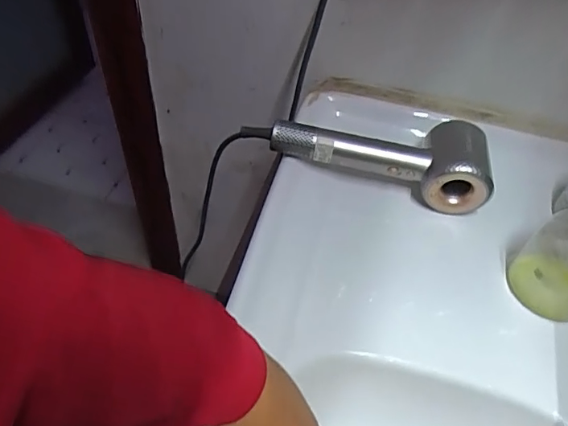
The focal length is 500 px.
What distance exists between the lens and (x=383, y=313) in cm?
67.6

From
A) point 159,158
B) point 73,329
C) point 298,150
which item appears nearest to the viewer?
point 73,329

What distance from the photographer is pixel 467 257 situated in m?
0.61

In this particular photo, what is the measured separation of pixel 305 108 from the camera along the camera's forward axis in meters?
0.64

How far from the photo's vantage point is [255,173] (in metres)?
0.86

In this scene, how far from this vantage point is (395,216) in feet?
2.04

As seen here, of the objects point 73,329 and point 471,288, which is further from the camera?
point 471,288

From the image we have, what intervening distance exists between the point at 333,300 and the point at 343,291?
0.065ft

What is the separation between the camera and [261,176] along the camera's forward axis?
0.86 metres

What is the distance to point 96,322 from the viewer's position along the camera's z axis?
21.4cm

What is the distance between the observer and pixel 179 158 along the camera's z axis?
2.959 ft

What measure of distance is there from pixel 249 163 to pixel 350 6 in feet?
1.03

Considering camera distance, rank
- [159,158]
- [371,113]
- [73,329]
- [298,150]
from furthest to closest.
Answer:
[159,158], [371,113], [298,150], [73,329]

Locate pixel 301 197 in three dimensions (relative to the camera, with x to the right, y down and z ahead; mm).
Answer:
(22, -20, 636)

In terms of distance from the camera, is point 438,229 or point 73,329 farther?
point 438,229

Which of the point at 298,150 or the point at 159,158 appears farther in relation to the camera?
the point at 159,158

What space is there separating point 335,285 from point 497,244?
8.44 inches

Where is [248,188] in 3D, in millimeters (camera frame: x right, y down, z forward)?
(-65, -44, 901)

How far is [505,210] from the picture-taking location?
584 mm

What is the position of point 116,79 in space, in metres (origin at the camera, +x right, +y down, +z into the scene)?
(-0.282, -0.224, 0.841)

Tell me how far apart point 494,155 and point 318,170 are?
0.22 metres

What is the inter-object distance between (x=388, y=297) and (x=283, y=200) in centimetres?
19.3

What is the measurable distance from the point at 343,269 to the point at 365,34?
1.089 ft
